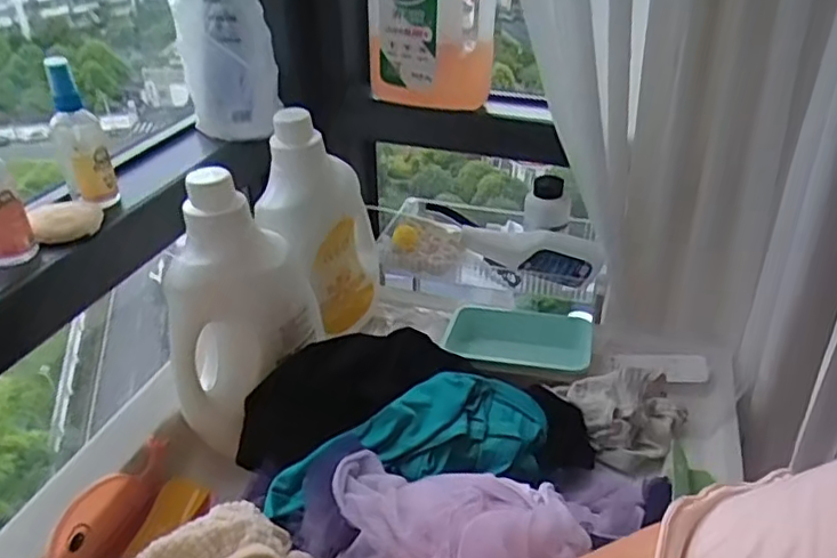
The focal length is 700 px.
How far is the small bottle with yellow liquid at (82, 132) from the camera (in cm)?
63.0
